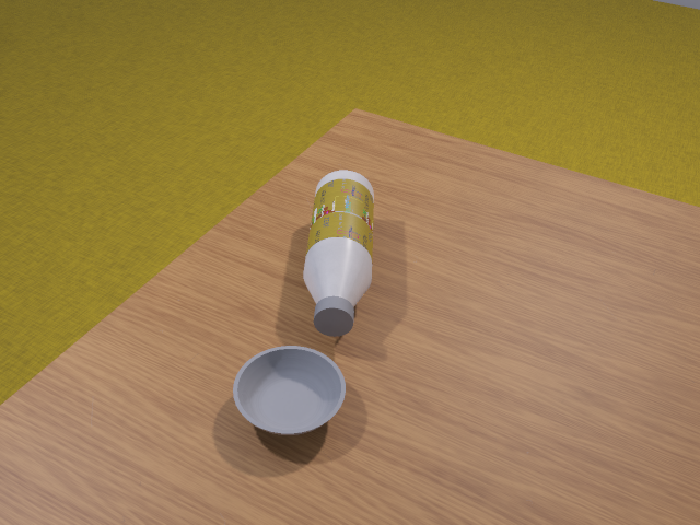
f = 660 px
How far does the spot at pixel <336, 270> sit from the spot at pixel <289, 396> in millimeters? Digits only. 103
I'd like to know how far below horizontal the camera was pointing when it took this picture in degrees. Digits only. 39
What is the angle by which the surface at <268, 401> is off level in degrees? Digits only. 0
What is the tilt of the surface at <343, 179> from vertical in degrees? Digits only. 87
